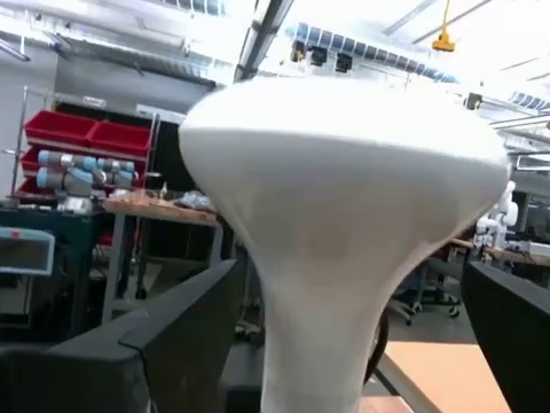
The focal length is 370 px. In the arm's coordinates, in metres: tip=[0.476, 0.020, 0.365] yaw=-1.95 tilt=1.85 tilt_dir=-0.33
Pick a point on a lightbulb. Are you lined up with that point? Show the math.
Lightbulb: at (338, 182)
Spot straight below the gripper: (343, 329)
Error right in the image ≈ -0.010 m
Error up in the image ≈ -0.021 m, ignoring height (the point only appears above the landing spot because of the viewpoint)
Image right, in the arm's axes = (cos(yaw), sin(yaw)) = (cos(-1.95), sin(-1.95)) = (-0.370, -0.929)
Image up, in the arm's axes = (-sin(yaw), cos(yaw)) = (0.929, -0.370)
Move = error right × image right + error up × image up = -0.010 × (-0.370, -0.929) + (-0.021) × (0.929, -0.370) = (-0.016, 0.017) m
Goal = tip + move = (0.476, 0.020) + (-0.016, 0.017) = (0.460, 0.037) m
Length of the move = √((-0.016)² + 0.017²) = 0.023 m
Lined up (within 0.02 m)? 0.023 ≥ 0.02, so no
